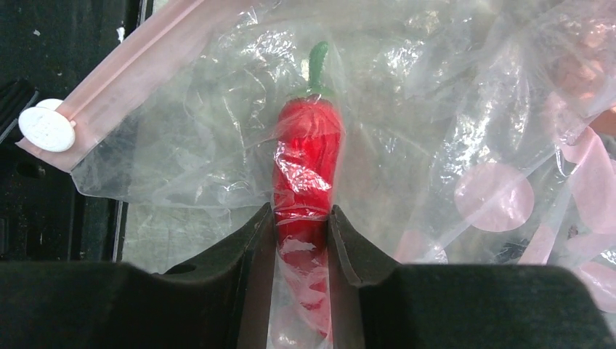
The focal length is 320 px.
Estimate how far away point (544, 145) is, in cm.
17.7
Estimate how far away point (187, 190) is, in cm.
15.8
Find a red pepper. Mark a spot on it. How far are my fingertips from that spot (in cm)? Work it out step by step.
Where the fingertips would meet: pixel (301, 212), depth ≈ 14.9 cm
Red pepper: pixel (309, 127), depth ≈ 11.4 cm
Forward = object depth − fingertip depth = 11.4 − 14.9 = -3.5 cm
Right of the fingertips ≈ 0.4 cm
Down from the fingertips ≈ -3.5 cm
Total distance = √(forward² + right² + down²) = √((-3.5)² + 0.4² + (-3.5)²) = 5.0 cm
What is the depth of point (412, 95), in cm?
16.3
